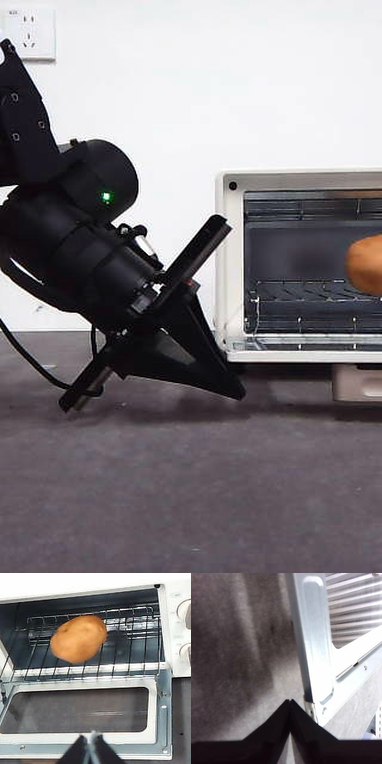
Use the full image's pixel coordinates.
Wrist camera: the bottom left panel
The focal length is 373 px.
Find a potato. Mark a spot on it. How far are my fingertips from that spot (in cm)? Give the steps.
Where the fingertips would meet: pixel (92, 743), depth ≈ 13.4 cm
Potato: pixel (79, 637), depth ≈ 53.5 cm
Forward = object depth − fingertip depth = 53.5 − 13.4 = 40.1 cm
Right of the fingertips ≈ -2.0 cm
Down from the fingertips ≈ -7.5 cm
Straight-line distance = √(forward² + right² + down²) = √(40.1² + (-2.0)² + (-7.5)²) = 40.8 cm
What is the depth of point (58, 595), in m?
0.496
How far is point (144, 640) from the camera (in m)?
0.630
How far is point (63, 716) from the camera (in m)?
0.606
